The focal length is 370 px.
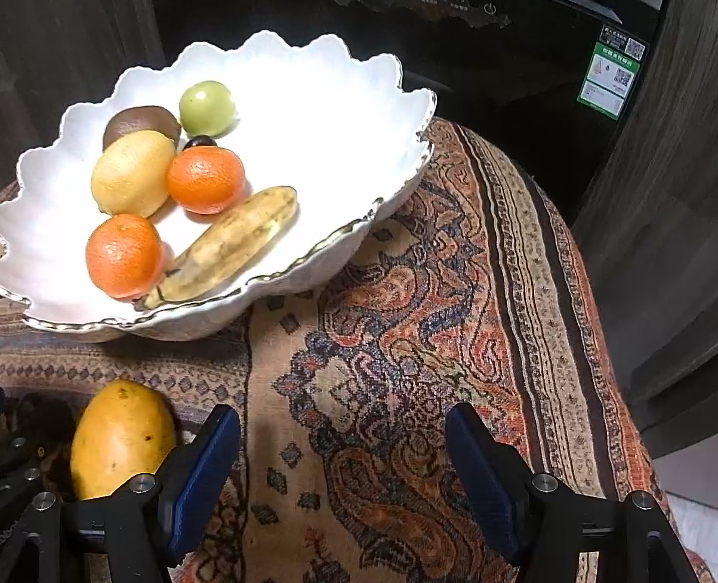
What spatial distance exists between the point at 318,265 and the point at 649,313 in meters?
0.496

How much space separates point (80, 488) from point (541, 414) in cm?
20.9

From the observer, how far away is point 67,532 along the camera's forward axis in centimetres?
4.9

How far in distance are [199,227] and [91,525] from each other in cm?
18.5

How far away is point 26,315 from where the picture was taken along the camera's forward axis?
0.100m

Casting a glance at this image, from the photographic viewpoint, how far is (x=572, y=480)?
0.134m

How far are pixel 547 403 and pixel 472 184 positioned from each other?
0.515ft

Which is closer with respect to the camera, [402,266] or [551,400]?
[551,400]

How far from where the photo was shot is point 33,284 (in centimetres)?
13.8

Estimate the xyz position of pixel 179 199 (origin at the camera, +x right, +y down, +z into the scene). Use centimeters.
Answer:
(-10.4, -5.5, 19.3)

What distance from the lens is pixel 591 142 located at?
11.45 inches

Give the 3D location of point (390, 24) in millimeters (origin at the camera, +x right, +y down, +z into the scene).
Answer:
(34, -265, 295)

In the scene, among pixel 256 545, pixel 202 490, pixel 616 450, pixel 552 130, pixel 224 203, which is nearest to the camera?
pixel 202 490

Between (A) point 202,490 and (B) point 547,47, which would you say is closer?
(A) point 202,490

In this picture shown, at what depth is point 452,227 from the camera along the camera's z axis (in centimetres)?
22.1

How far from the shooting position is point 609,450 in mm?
141

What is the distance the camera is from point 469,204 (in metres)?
0.233

